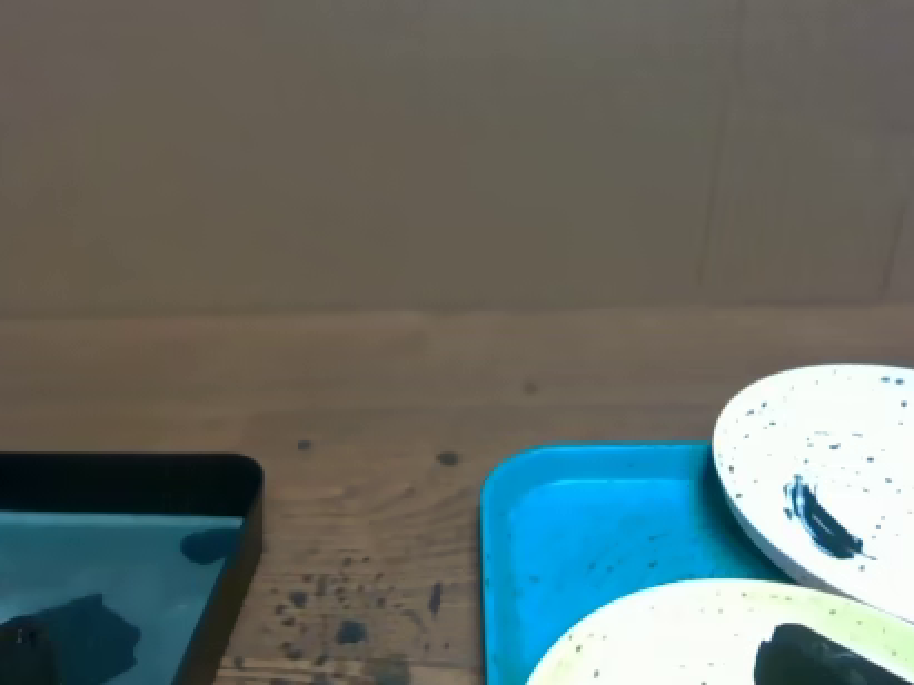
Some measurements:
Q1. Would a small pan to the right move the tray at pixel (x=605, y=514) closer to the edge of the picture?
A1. No

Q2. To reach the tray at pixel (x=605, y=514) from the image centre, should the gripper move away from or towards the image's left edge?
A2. Away from

